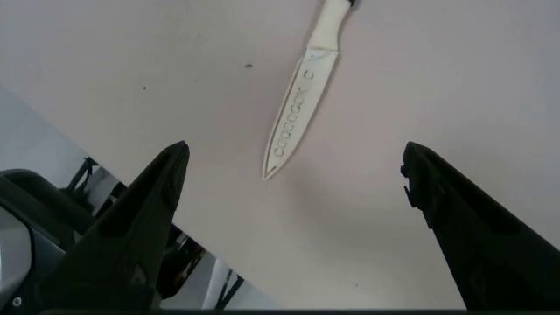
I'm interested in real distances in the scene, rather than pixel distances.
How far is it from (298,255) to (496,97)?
178mm

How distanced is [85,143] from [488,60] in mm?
308

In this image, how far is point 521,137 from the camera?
0.18 meters

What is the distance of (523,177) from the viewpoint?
0.18 m

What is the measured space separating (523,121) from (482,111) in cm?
2.5

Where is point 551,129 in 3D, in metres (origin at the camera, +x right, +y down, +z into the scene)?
(0.177, -0.018, 0.182)

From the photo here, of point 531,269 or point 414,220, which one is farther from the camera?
point 414,220

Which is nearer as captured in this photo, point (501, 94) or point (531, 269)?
point (531, 269)

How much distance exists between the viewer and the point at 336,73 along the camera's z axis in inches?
7.87

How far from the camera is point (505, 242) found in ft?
0.23

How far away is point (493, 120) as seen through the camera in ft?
0.62

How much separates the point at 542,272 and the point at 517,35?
0.613ft

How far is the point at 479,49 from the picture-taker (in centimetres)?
18.8

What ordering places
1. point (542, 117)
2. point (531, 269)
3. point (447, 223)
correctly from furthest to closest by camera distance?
point (542, 117) → point (447, 223) → point (531, 269)

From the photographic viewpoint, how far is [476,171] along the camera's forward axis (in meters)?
0.19

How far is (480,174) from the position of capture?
0.618 ft

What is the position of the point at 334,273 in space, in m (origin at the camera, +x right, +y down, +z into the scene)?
(0.045, 0.092, 0.225)

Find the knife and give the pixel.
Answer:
[303,103]
